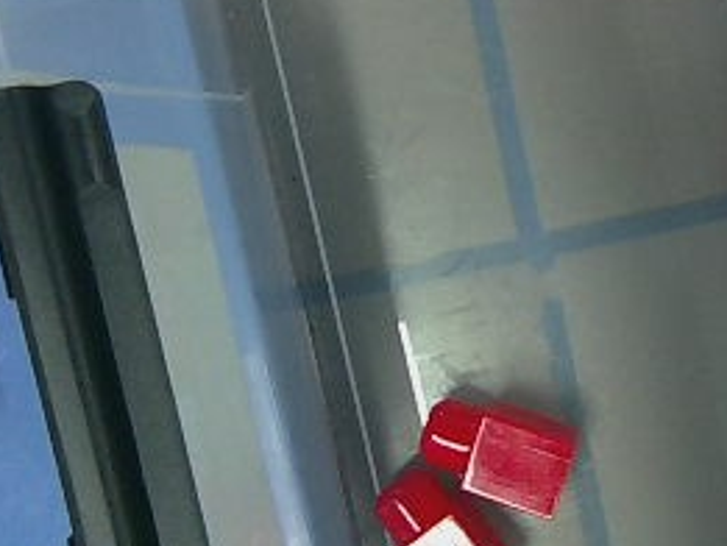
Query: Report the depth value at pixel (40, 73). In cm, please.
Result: Depth: 36.8 centimeters.
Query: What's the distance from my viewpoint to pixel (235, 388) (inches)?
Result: I'd estimate 17.9 inches.
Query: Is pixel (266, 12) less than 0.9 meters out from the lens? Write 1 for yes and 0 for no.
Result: 1
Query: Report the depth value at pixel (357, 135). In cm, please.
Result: Estimated at 51.1 centimeters.
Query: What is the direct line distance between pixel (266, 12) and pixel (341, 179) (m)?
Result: Somewhere around 0.070 meters.
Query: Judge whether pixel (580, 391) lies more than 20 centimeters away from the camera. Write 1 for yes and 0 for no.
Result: 1
